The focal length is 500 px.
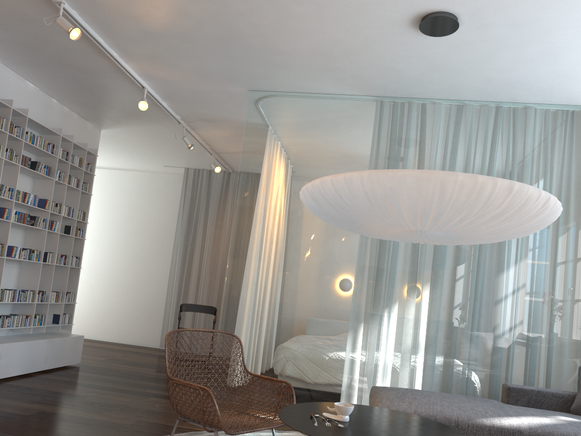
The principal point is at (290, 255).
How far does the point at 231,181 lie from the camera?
7484 millimetres

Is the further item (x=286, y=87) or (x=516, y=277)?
(x=286, y=87)

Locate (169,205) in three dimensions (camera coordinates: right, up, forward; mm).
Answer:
(-1917, 794, 7977)

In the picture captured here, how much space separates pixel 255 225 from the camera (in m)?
4.33

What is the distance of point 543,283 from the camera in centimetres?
393

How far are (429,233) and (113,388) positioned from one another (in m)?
3.20

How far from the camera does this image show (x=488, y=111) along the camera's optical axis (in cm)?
413

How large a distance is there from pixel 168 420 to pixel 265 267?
1.43 meters

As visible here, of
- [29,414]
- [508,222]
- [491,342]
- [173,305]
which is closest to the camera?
[508,222]

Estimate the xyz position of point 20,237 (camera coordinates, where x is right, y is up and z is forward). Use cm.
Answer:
(-267, 19, 496)

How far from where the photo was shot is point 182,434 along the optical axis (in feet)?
11.1

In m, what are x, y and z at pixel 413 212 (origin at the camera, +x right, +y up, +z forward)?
(0.61, 0.22, 2.47)

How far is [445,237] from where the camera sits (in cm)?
299

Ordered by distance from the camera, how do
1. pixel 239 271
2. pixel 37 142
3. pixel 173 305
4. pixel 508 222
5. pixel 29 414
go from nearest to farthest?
pixel 508 222 < pixel 29 414 < pixel 239 271 < pixel 37 142 < pixel 173 305

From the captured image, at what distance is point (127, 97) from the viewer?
4.99m

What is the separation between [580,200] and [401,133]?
1.50 m

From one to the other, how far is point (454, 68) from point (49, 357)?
4539mm

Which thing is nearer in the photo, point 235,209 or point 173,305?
point 235,209

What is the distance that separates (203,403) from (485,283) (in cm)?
243

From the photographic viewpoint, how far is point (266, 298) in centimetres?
425

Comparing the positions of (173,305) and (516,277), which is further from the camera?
(173,305)

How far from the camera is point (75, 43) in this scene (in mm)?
3945

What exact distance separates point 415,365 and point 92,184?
4.04m
